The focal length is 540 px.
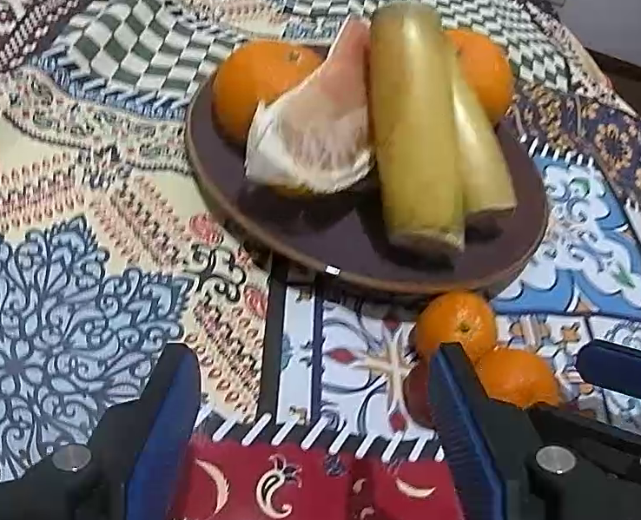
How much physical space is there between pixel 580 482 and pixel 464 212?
17.9 cm

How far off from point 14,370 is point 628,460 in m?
0.195

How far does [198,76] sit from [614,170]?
0.309 metres

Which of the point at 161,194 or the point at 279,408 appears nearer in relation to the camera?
the point at 279,408

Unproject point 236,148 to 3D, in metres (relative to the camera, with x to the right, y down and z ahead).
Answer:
(-0.040, -0.053, 0.250)

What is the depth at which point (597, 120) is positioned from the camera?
0.389 meters

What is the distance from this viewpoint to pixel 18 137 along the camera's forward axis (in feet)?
0.701

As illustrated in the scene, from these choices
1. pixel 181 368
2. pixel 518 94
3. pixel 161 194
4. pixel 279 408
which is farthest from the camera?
pixel 518 94

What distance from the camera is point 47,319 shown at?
0.577 feet

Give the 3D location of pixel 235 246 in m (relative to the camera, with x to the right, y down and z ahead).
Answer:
(-0.035, -0.005, 0.223)

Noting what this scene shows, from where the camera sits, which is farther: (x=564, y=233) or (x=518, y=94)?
(x=518, y=94)

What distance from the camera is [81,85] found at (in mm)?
252

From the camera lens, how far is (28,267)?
0.605ft

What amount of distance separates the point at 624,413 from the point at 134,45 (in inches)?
13.03

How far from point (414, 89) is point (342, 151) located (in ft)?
0.133

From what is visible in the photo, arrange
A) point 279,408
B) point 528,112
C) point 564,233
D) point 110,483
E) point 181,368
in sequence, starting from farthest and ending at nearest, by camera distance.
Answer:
point 528,112
point 564,233
point 279,408
point 181,368
point 110,483

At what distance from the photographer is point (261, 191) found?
0.774ft

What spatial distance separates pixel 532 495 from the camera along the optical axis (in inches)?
2.85

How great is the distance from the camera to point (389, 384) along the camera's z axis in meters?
0.205

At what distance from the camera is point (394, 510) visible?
0.167 meters

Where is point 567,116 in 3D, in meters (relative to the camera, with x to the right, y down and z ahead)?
(0.192, -0.108, 0.372)

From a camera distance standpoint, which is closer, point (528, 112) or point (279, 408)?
point (279, 408)

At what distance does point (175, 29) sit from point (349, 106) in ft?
0.547
